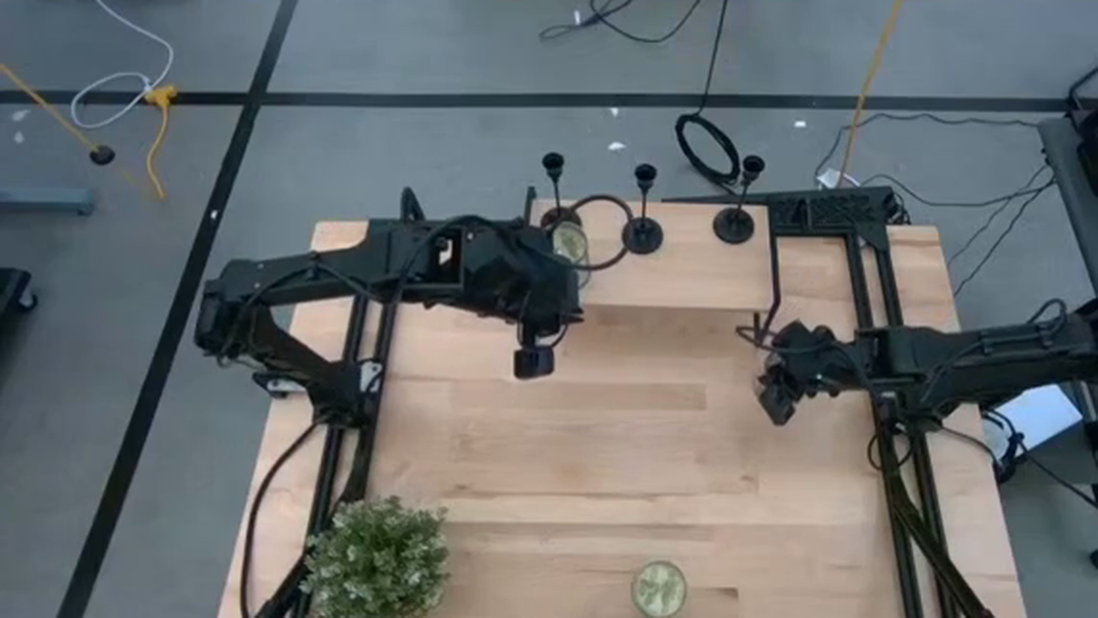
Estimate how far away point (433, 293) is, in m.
0.614
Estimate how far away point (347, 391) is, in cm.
89.3
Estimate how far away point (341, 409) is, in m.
0.914
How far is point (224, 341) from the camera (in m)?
0.660
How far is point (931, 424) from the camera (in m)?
0.912
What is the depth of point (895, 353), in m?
0.768
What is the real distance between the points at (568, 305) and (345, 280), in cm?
23.1
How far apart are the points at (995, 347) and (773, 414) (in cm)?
28.5
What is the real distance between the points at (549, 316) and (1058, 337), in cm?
59.4
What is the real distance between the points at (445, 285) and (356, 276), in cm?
8.9
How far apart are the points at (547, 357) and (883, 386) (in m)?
0.422
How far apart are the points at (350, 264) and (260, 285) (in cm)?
9.5
